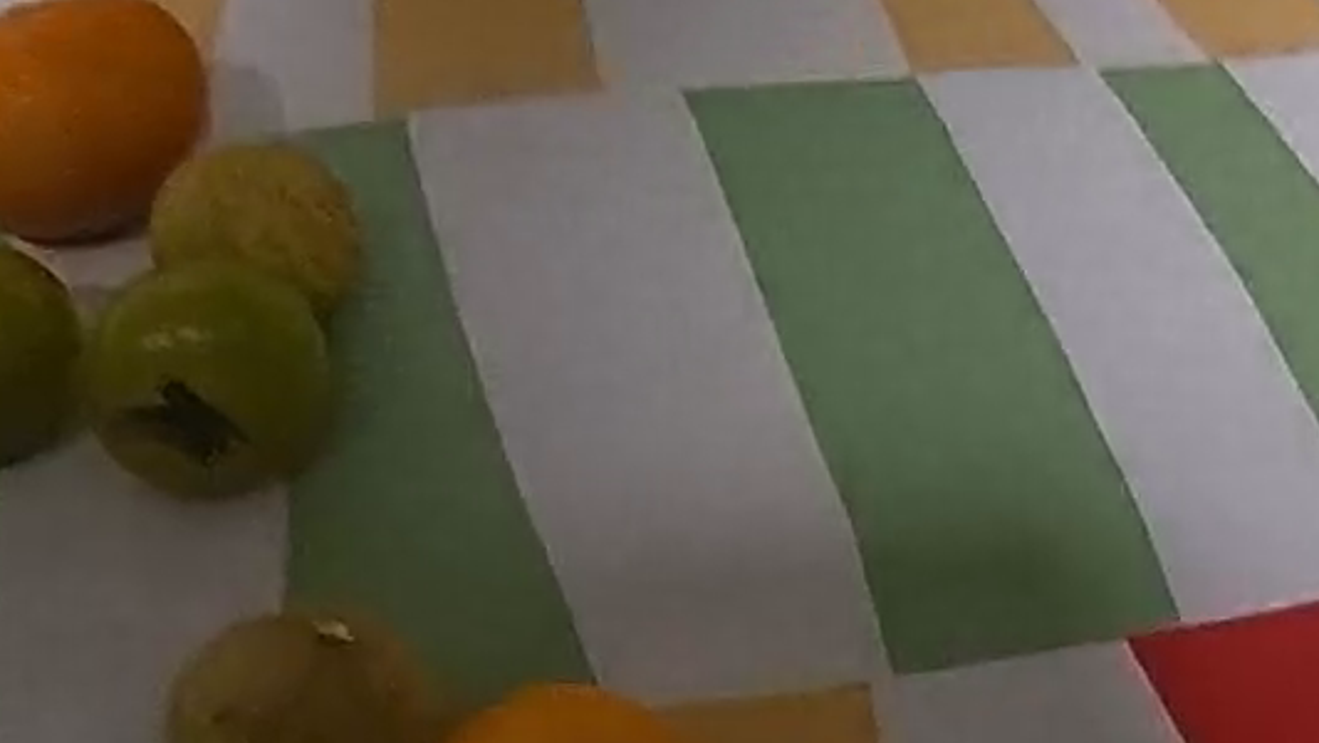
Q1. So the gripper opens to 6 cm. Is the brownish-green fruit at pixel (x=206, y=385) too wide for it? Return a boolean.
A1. False

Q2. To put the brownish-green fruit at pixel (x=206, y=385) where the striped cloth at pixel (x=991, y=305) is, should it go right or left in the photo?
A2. Right

